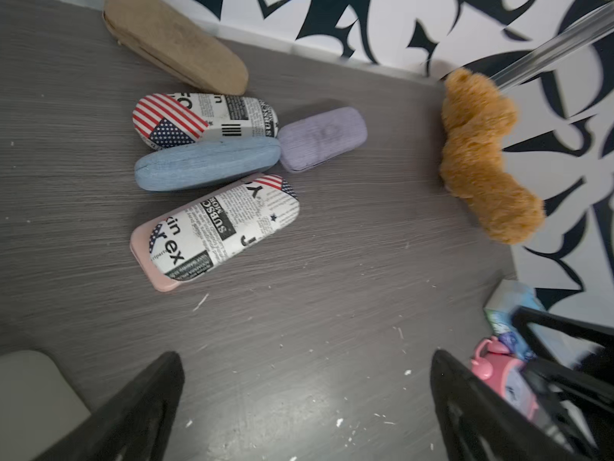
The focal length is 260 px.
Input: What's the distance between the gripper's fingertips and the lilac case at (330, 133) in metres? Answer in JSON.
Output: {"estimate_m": 0.325}
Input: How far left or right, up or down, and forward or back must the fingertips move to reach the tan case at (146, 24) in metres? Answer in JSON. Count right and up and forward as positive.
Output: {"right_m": -0.168, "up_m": 0.141, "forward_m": 0.278}
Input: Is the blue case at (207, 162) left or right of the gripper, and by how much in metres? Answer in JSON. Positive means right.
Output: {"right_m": -0.095}
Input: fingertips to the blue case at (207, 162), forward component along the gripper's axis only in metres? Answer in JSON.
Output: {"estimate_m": 0.199}
